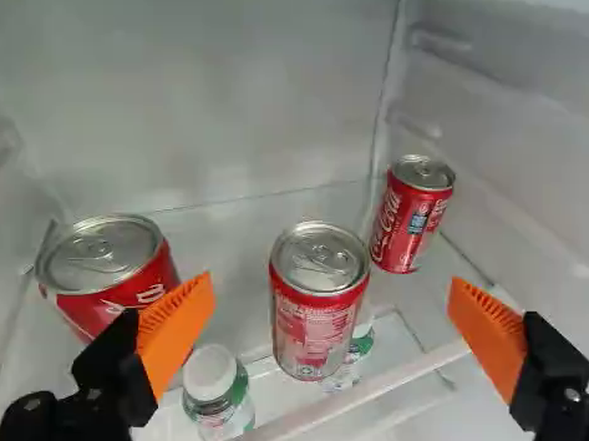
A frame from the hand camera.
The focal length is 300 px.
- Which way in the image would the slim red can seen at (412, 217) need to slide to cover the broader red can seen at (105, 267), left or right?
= left
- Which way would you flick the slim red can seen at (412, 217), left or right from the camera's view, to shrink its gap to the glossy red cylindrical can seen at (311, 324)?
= left
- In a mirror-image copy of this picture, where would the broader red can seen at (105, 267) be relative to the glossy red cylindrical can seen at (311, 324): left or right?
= right
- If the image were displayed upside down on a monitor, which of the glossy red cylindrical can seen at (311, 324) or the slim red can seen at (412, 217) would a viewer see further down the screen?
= the slim red can
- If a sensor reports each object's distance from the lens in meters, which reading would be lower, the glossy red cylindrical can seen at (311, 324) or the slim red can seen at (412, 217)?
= the glossy red cylindrical can
